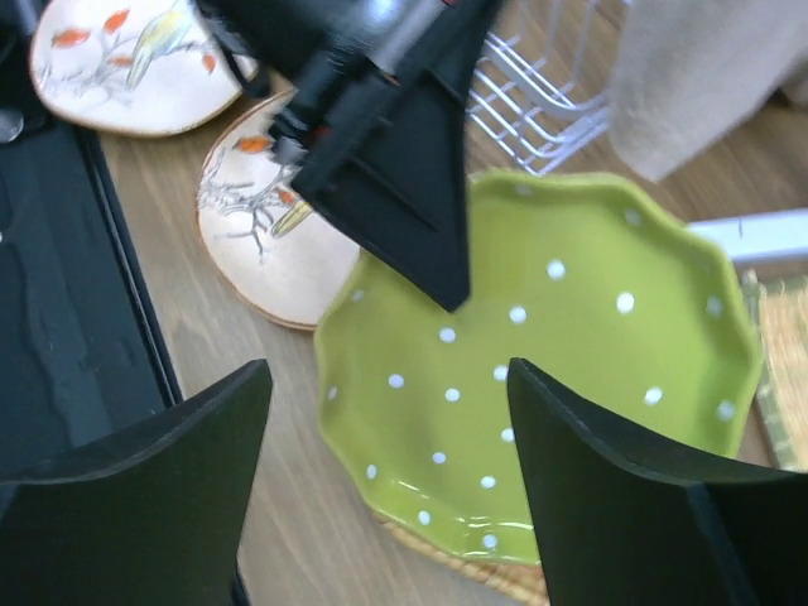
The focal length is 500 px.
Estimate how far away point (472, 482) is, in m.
0.242
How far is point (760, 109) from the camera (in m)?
0.396
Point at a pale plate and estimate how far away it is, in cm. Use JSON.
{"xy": [130, 68], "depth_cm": 41.4}
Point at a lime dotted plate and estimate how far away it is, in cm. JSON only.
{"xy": [596, 287], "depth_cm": 21.5}
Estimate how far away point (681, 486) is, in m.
0.055
